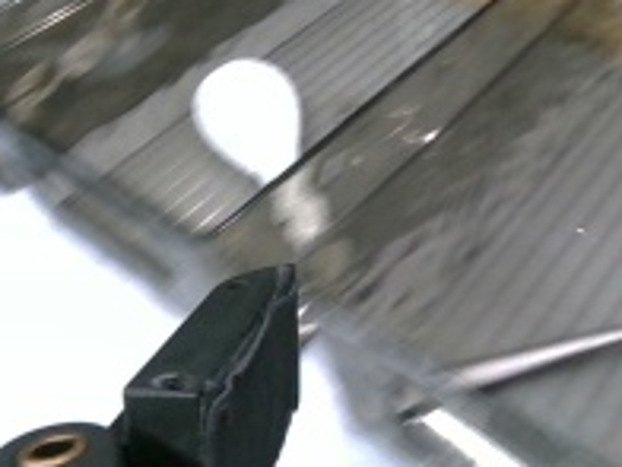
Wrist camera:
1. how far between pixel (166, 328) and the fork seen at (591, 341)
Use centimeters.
16.2
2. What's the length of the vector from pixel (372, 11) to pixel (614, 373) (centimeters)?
26.2
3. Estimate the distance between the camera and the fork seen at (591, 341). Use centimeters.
23.1
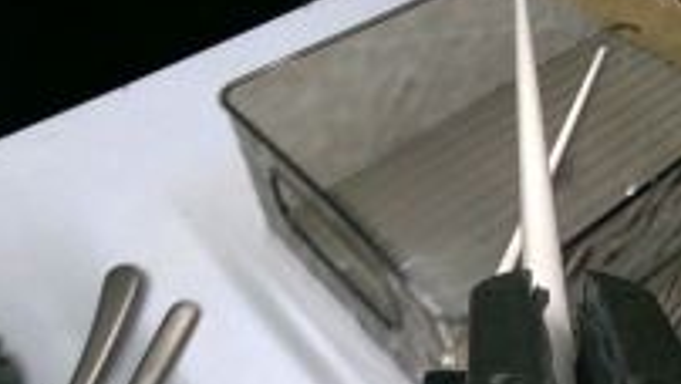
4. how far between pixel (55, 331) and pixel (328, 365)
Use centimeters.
12.5
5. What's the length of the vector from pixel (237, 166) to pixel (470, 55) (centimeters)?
13.5
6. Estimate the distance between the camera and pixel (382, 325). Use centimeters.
28.4
